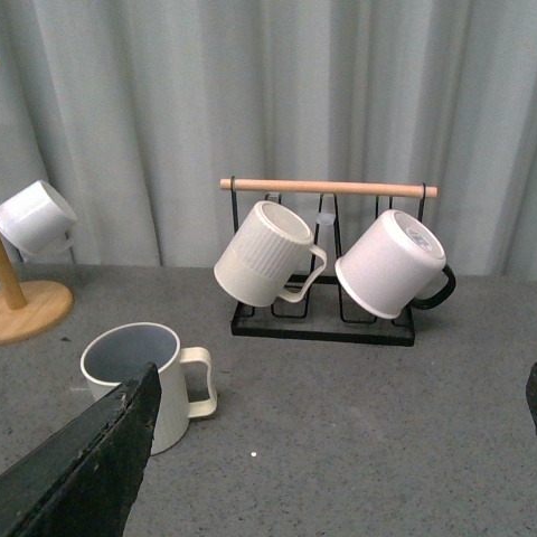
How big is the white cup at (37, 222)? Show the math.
Physical span ≈ 7.9 cm
Endpoints: (8, 240), (68, 204)
Span in pixels = √((68 − 8)² + (240 − 204)²) = 70 px
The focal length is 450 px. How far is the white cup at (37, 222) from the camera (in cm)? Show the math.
Depth = focal length × physical span / span in pixels = 450 × 7.9 / 70 = 50.8 cm
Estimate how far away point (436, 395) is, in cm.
47.2
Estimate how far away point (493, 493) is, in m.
0.375
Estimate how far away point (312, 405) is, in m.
0.460
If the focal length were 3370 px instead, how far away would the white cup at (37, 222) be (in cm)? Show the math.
Depth = focal length × physical span / span in pixels = 3370 × 7.9 / 70 = 380.3 cm
